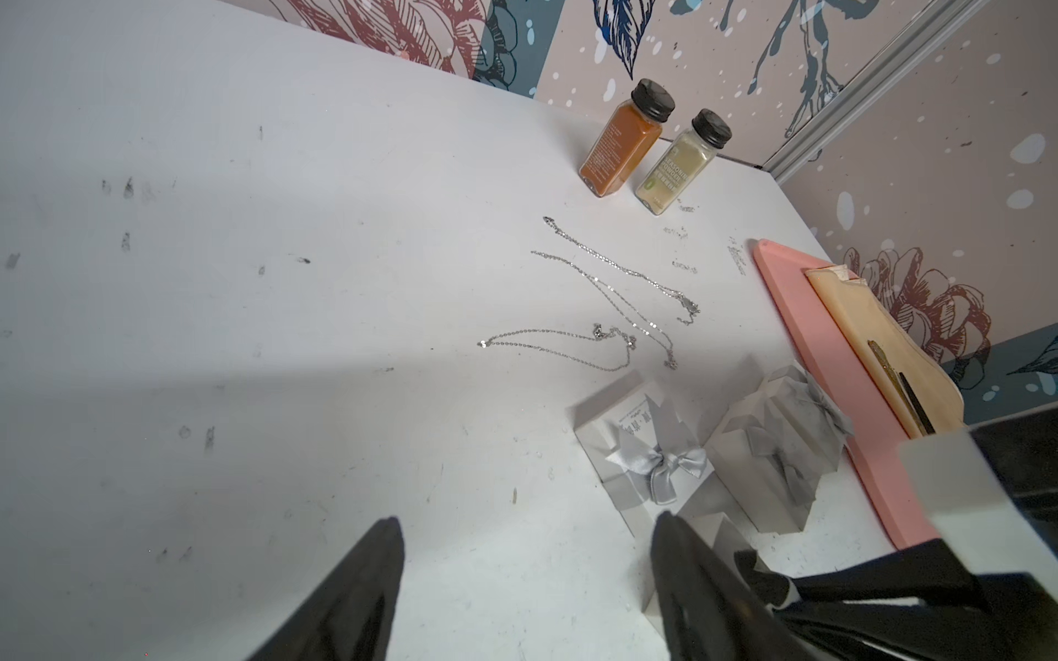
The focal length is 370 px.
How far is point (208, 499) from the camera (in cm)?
16.7
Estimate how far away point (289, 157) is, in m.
0.274
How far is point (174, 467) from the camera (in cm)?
16.7
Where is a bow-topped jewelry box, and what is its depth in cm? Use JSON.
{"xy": [644, 450], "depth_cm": 24.4}
